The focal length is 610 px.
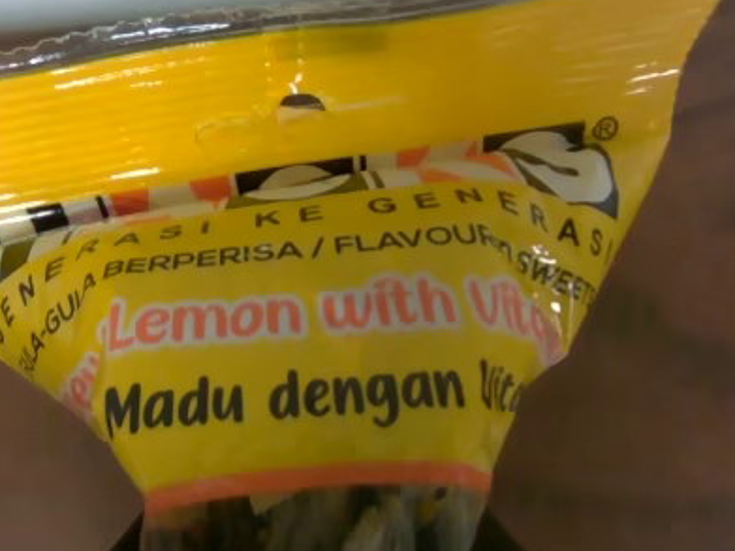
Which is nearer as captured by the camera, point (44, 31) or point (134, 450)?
point (134, 450)

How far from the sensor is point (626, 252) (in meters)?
0.14

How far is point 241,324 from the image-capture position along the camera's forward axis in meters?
0.07

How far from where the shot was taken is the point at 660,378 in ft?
0.43

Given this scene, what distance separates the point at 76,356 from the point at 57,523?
53 millimetres

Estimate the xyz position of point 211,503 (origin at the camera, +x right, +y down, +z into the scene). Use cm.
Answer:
(-1.7, 2.4, 6.3)

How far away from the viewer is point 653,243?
5.40 inches

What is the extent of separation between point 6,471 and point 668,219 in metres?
0.14

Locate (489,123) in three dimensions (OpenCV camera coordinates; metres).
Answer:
(0.017, -0.022, 0.090)

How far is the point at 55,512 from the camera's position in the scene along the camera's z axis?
4.21 inches

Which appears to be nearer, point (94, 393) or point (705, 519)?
point (94, 393)

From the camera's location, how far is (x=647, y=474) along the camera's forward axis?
0.413 feet

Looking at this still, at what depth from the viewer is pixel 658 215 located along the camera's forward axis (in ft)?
0.46

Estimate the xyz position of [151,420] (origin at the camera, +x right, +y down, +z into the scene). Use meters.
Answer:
(-0.024, 0.016, 0.067)

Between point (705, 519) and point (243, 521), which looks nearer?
point (243, 521)

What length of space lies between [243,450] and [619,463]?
89 millimetres

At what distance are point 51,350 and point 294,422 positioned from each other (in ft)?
0.12

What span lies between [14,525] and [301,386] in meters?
0.08

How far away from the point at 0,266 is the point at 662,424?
0.12m

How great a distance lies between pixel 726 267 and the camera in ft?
0.46

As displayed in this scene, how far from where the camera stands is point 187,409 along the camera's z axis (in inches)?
2.61

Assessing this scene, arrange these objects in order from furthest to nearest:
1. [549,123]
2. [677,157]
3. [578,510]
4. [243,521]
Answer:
[677,157]
[578,510]
[549,123]
[243,521]

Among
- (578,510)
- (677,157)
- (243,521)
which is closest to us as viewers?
(243,521)
